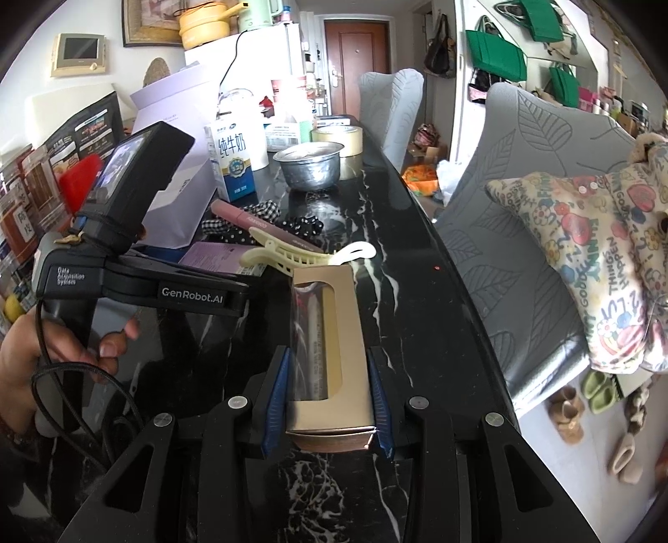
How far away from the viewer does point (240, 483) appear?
0.05m

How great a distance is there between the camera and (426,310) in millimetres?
186

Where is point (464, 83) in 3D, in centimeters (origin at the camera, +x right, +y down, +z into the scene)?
(94.5, -140.1, 118.4)

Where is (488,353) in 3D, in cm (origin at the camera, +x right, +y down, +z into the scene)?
(11.5, 4.9, 15.4)

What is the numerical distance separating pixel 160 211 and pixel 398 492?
0.32 meters

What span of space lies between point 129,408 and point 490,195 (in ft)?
1.44

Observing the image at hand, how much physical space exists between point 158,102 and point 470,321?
717 millimetres

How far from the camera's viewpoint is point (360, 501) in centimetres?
9.8

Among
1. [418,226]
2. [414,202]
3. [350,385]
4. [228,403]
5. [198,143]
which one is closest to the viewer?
[228,403]

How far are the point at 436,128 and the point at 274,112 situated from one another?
6.896 feet

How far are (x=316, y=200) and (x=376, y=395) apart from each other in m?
0.28

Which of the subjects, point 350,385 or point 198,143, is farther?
point 198,143

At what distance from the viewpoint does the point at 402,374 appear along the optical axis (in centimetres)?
15.1

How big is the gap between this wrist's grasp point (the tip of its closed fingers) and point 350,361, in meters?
0.03

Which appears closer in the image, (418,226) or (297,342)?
(297,342)

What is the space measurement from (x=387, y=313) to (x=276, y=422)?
128 mm

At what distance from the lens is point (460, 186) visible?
0.43 m

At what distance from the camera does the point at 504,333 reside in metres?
0.28

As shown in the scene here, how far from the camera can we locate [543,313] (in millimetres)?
229

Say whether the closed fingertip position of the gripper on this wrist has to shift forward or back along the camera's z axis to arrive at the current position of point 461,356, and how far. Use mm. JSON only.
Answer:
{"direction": "forward", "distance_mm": 26}

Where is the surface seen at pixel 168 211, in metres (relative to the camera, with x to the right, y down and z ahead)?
(-0.176, -0.081, 0.237)

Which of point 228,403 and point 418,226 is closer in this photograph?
point 228,403

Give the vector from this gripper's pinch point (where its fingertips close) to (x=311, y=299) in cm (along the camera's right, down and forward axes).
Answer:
(-1.0, -2.9, 0.7)

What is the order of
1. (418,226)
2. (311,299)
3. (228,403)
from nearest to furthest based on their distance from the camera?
(228,403)
(311,299)
(418,226)

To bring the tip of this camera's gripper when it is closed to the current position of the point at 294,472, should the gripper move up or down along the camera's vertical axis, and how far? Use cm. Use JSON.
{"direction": "down", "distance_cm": 6.5}

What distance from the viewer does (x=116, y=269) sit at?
93 millimetres

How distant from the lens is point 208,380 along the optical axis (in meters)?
0.15
